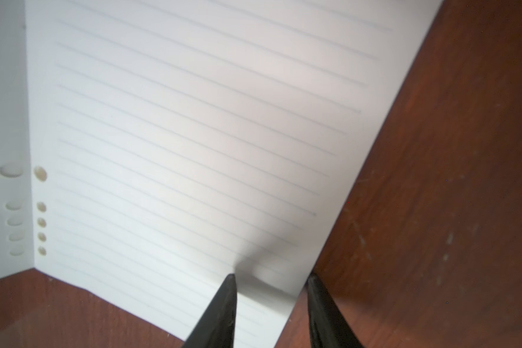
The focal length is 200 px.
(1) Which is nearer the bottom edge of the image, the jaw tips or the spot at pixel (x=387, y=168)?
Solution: the jaw tips
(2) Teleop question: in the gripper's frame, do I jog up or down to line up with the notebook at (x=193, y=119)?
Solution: up
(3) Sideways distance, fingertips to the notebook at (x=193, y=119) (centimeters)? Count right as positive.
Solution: -3.5
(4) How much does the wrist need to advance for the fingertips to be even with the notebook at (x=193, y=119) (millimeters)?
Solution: 20
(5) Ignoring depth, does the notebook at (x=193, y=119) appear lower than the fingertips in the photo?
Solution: no
